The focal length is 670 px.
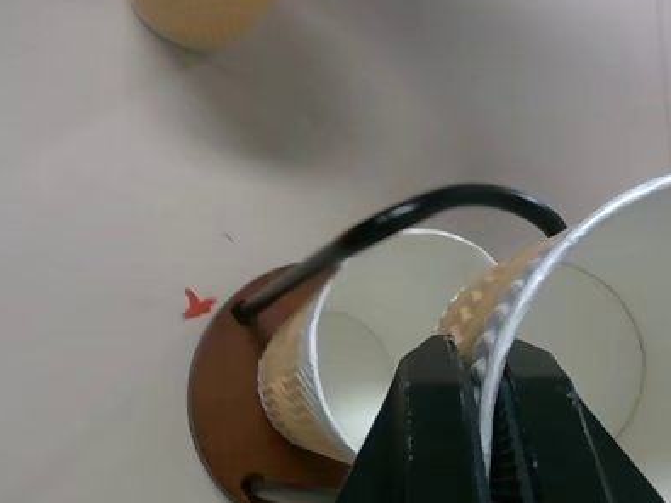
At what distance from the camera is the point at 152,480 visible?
0.790 ft

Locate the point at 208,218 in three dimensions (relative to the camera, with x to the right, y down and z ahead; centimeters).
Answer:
(-5.0, -1.3, 27.4)

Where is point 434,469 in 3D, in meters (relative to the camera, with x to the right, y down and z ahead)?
(0.009, 0.021, 0.062)

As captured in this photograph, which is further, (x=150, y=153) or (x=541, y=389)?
(x=150, y=153)

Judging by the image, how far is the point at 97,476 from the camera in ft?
0.770

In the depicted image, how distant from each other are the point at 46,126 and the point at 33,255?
1.95 inches

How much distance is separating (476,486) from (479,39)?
333 mm

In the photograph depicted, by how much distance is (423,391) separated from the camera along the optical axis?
71 mm

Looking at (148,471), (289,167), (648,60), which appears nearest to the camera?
(148,471)

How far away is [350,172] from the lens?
30.6 cm

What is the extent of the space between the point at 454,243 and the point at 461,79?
16.4 centimetres

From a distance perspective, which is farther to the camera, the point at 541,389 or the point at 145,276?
the point at 145,276

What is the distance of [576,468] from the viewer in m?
0.062

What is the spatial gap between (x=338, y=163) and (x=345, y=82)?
41 mm

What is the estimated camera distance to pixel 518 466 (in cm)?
6.4

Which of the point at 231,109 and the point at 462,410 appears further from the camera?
the point at 231,109

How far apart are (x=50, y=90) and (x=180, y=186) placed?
0.058 metres

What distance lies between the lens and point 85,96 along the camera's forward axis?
10.56 inches

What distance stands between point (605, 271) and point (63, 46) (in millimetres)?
226

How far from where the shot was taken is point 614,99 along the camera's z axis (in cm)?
39.3

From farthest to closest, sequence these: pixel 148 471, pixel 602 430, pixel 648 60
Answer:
pixel 648 60
pixel 148 471
pixel 602 430

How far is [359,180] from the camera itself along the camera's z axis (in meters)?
0.306

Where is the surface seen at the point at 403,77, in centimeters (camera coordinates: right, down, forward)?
(3.4, -8.5, 33.0)
